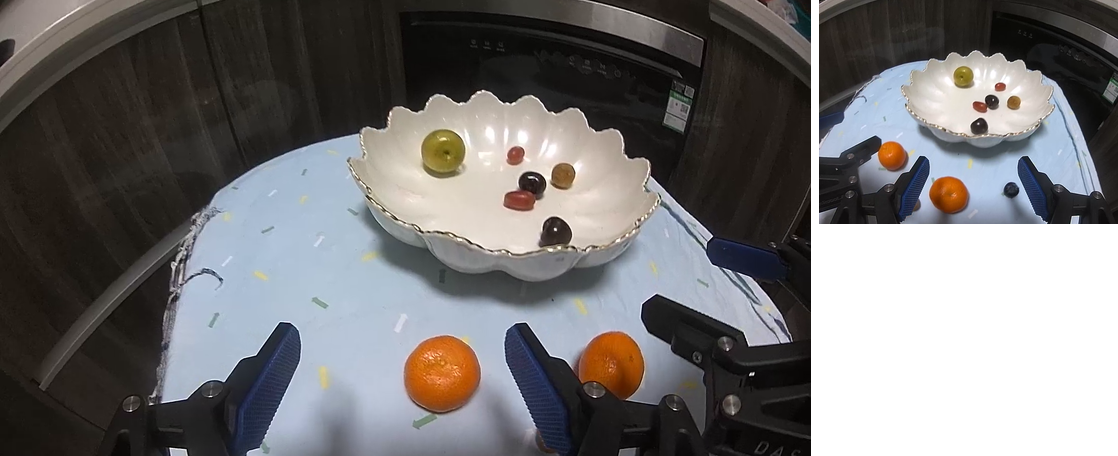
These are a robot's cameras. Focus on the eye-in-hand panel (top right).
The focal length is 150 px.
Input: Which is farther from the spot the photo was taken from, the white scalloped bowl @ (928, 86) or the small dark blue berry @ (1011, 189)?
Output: The white scalloped bowl
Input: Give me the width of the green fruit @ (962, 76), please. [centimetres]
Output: 4.7 centimetres
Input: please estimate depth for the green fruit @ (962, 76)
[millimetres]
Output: 330 millimetres
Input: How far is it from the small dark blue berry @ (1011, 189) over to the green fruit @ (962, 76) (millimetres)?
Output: 255 millimetres
